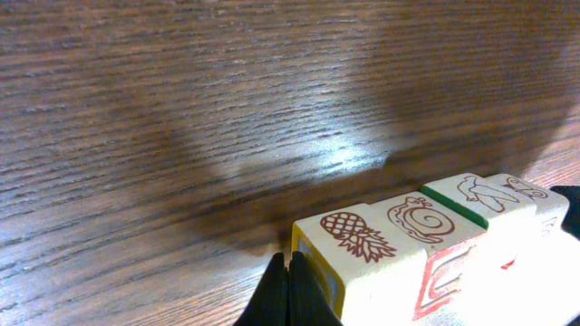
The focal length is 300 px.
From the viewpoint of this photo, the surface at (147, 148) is 7.0 cm away.
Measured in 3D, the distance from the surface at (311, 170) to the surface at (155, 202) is 4.6 cm.
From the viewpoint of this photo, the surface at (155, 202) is 7.6 cm away.
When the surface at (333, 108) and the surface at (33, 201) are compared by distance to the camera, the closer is the surface at (33, 201).
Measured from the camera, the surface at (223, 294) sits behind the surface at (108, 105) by 3.4 cm.
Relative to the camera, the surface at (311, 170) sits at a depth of 9.4 cm.
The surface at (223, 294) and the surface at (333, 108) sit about 7.0 cm from each other.
